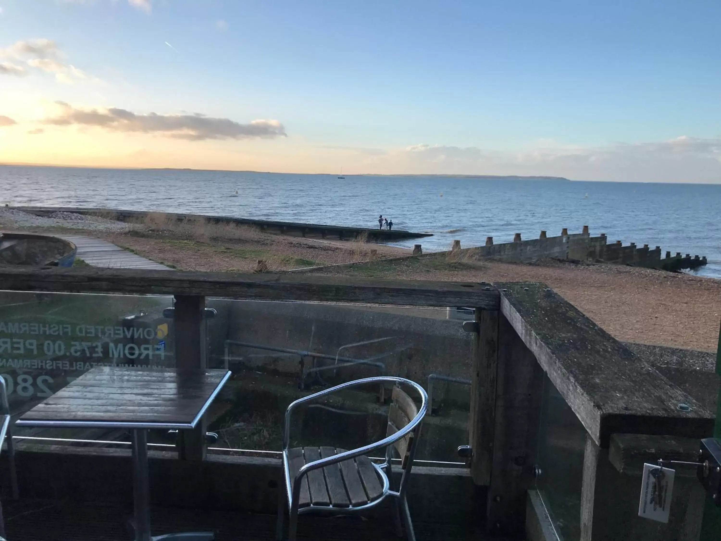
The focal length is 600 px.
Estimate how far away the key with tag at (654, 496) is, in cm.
133.6
